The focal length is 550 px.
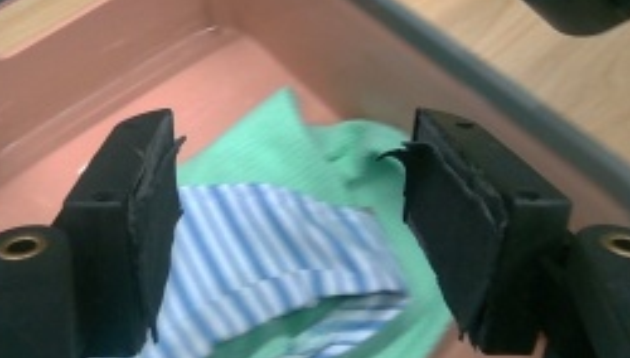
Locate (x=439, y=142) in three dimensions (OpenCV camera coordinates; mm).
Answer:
(22, -7, 99)

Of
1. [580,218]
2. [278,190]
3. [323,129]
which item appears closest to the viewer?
[580,218]

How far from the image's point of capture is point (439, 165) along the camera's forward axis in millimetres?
98

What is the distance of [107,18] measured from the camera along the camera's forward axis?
27.8cm

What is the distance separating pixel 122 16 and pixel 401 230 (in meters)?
0.18

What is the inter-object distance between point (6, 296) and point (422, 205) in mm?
72

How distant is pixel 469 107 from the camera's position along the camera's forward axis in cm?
19.5

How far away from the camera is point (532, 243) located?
0.08m

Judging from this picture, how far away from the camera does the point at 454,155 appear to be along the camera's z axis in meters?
0.09

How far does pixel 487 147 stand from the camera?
0.10m

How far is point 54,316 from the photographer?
0.06 m

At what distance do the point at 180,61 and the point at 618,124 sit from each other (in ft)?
0.75

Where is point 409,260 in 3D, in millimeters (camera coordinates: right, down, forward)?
(38, 34, 232)

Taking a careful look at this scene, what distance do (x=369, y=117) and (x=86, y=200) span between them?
7.65 inches

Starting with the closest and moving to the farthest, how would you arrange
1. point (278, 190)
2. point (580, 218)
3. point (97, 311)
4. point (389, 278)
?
point (97, 311)
point (580, 218)
point (389, 278)
point (278, 190)

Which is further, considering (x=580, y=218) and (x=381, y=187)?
(x=381, y=187)

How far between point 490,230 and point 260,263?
14.9 centimetres

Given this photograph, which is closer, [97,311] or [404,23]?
[97,311]

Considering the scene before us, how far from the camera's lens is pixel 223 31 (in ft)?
1.04

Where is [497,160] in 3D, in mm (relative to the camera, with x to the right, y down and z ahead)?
(29, -3, 90)

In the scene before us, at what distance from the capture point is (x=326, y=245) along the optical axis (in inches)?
8.62

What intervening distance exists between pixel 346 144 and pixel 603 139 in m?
0.12

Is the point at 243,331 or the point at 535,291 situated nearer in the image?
the point at 535,291
